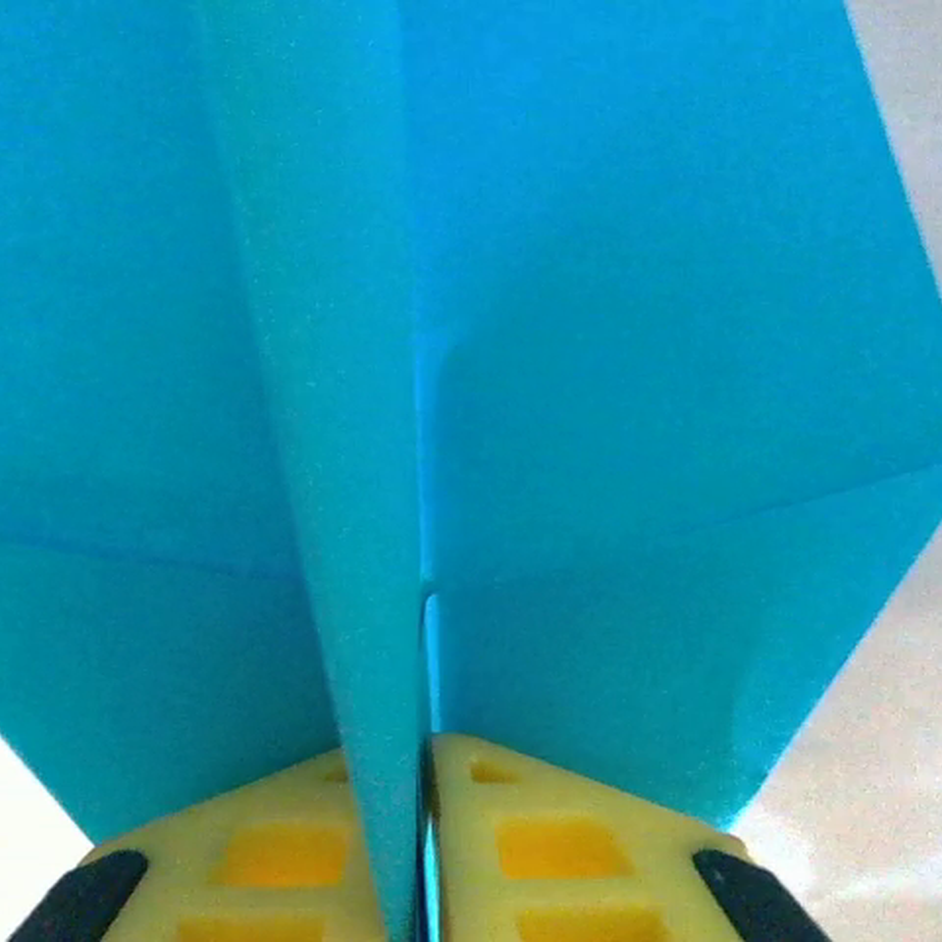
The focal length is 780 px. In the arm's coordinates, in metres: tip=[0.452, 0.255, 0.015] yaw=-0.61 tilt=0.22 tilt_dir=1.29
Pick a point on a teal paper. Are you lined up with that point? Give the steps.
Teal paper: pixel (144, 440)
Where the gripper would land: (423, 753)
Offset right in the picture: about -0.032 m
Offset up in the picture: about 0.040 m
Picture right, in the arm's axes = (cos(yaw), sin(yaw)) = (cos(-0.61), sin(-0.61)) = (0.820, -0.573)
Picture up, in the arm's axes = (-sin(yaw), cos(yaw)) = (0.573, 0.820)
Move = offset right * picture right + offset up * picture up = -0.032 * (0.820, -0.573) + 0.040 * (0.573, 0.820) = (-0.003, 0.051) m
New position = tip + move = (0.452, 0.255) + (-0.003, 0.051) = (0.449, 0.306) m
Length of the move = sqrt((-0.003)^2 + 0.051^2) = 0.051 m
Lined up (within 0.02 m)? 0.051 >= 0.02, so no
